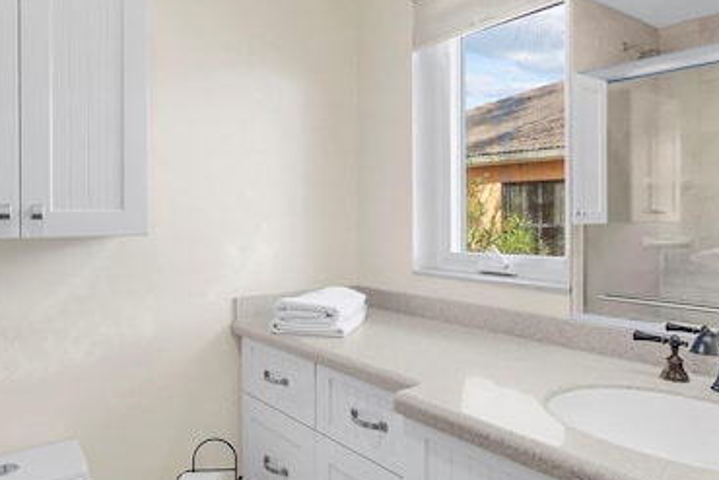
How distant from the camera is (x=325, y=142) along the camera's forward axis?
2.25 m

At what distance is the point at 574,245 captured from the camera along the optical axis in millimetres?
1618

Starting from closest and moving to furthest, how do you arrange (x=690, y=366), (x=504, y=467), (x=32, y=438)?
(x=504, y=467), (x=690, y=366), (x=32, y=438)

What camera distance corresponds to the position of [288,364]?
1749 mm

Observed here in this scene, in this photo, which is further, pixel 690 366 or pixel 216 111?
pixel 216 111

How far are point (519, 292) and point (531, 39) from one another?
79cm

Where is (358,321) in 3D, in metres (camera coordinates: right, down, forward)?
(0.00, 0.26, 1.88)

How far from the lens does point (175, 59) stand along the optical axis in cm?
185

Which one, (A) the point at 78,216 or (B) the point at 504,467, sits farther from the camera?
(A) the point at 78,216

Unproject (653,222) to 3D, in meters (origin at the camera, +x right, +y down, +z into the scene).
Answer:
(0.73, -0.05, 1.45)

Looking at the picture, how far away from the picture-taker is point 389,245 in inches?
87.3

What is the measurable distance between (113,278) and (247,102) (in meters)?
0.74

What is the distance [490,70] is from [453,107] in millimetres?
195

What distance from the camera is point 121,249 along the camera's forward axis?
5.82 feet

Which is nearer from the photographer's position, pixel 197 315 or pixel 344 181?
pixel 197 315

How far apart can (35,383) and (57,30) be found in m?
0.97

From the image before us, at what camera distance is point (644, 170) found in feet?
4.77

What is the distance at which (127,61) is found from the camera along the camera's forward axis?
1515 mm

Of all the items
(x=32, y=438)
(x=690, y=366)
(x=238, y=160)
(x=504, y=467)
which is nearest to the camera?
(x=504, y=467)

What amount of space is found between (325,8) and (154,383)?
4.90 feet

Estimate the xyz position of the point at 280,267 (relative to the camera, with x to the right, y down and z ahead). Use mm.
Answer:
(-287, 95, 2130)

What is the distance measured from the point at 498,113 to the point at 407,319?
78 cm

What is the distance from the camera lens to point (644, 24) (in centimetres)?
142
